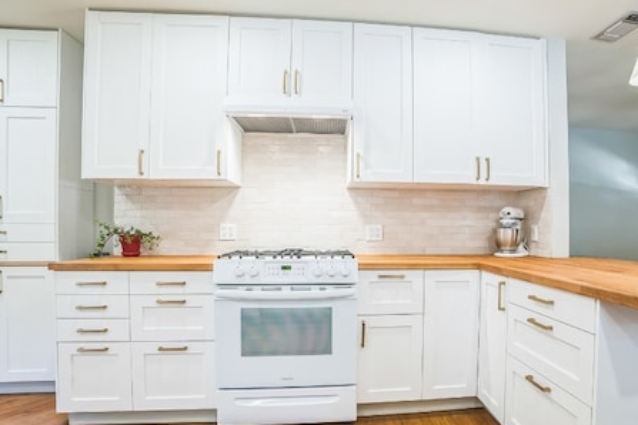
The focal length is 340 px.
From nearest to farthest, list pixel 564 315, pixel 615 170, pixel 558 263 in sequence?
1. pixel 564 315
2. pixel 558 263
3. pixel 615 170

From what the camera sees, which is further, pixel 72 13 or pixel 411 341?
pixel 72 13

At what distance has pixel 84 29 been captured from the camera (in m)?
2.38

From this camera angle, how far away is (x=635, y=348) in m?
1.04

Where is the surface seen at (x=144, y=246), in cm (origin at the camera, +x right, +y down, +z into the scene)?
(-119, 24, 260)

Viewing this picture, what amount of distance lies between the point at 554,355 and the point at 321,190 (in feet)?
5.78

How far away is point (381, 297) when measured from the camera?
1962 millimetres

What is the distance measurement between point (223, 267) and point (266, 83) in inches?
45.7

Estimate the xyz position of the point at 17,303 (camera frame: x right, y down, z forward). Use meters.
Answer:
(-1.91, 0.59, 2.49)

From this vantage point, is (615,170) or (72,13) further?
(615,170)

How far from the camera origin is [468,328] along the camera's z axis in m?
1.94

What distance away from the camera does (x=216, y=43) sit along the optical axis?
226cm

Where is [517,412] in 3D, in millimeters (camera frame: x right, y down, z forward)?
(974, 979, 1537)

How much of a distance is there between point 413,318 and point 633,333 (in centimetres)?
107

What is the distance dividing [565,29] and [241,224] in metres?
2.59

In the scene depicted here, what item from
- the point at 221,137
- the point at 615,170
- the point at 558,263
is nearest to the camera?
the point at 558,263

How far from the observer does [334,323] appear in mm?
1888

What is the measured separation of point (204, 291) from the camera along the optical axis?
6.54 ft

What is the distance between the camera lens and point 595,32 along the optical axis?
2.09m

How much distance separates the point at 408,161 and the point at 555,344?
1.33 m

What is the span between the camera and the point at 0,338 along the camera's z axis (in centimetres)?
249

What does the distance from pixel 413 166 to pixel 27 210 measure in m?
2.53

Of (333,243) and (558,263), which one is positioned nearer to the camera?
(558,263)
